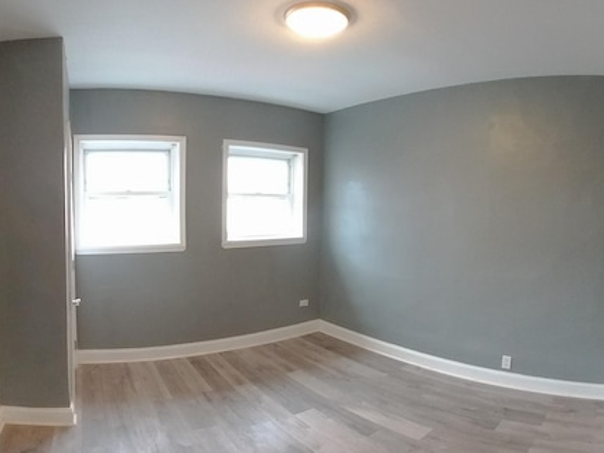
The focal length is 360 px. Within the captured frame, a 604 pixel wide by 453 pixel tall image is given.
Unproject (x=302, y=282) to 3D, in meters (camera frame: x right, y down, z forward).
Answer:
(-0.03, 0.63, 4.14)

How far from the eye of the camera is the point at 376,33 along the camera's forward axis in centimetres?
219

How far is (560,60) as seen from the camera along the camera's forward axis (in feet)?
8.69

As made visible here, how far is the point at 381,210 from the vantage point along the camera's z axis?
3759mm

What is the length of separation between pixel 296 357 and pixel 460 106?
267 centimetres

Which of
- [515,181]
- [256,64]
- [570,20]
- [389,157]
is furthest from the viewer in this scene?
[389,157]

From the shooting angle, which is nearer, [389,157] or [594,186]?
[594,186]

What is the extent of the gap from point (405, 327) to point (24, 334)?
3101 mm

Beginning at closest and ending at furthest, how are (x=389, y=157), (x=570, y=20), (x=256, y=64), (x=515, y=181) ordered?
(x=570, y=20) < (x=256, y=64) < (x=515, y=181) < (x=389, y=157)

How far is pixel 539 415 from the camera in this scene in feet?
8.88

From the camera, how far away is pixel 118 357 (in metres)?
3.09

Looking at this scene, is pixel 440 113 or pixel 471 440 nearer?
pixel 471 440

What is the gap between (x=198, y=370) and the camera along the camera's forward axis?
3074 millimetres

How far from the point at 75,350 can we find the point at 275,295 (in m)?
1.96

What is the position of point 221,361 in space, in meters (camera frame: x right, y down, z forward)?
(-0.76, 1.25, 3.29)

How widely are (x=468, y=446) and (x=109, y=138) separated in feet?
11.3

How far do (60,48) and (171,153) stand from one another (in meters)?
1.37

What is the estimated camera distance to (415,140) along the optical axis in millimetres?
3520

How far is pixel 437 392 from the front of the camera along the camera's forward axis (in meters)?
2.95

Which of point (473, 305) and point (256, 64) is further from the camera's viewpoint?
point (473, 305)

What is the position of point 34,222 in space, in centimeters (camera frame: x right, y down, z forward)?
(-164, -2, 203)

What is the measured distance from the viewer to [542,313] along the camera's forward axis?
3.07m

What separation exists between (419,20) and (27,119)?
2312 millimetres
